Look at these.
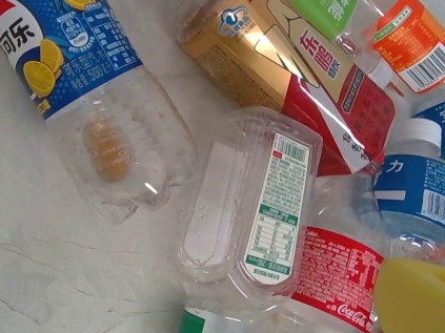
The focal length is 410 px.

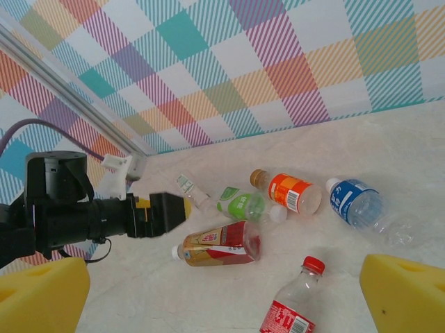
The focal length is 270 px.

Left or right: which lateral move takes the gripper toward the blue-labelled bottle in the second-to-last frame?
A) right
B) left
B
